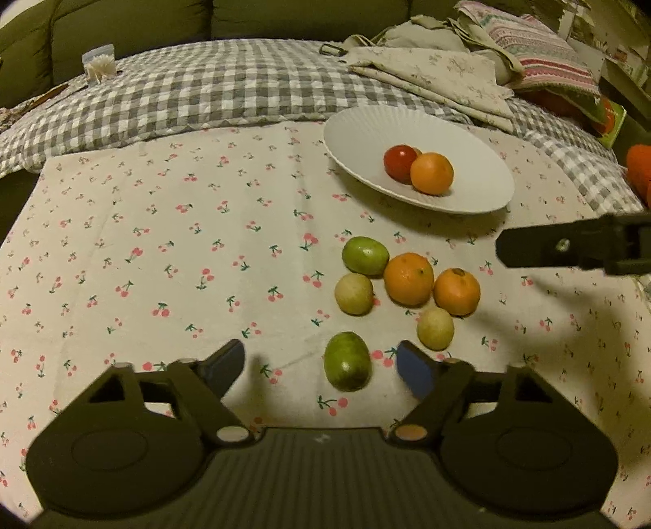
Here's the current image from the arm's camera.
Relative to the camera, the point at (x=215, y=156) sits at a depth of 31.3 centimeters.
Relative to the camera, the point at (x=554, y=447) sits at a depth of 4.5 centimeters.
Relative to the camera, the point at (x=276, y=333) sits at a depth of 19.2 centimeters.
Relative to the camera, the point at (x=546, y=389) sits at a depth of 6.5 centimeters.
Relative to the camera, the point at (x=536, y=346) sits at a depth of 19.4 centimeters.
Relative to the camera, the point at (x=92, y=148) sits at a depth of 31.9 centimeters.
